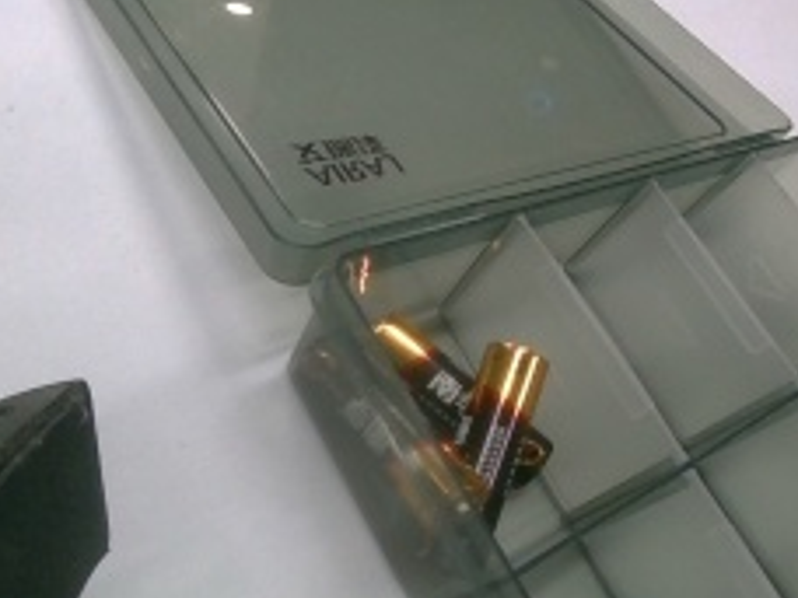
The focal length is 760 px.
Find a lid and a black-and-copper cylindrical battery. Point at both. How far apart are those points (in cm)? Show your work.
Lid: pixel (404, 82), depth ~ 23.8 cm
Black-and-copper cylindrical battery: pixel (512, 365), depth ~ 15.5 cm
Offset in the image plane ~ 9.0 cm
Depth offset = 23.8 - 15.5 = 8.3 cm
Total distance = sqrt(offset in the image plane**2 + depth offset**2) = sqrt(9.0**2 + 8.3**2) = 12.2 cm
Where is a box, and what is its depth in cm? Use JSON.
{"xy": [481, 152], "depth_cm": 23.7}
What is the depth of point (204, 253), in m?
0.18
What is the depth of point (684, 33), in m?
0.28
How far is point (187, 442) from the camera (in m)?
0.16
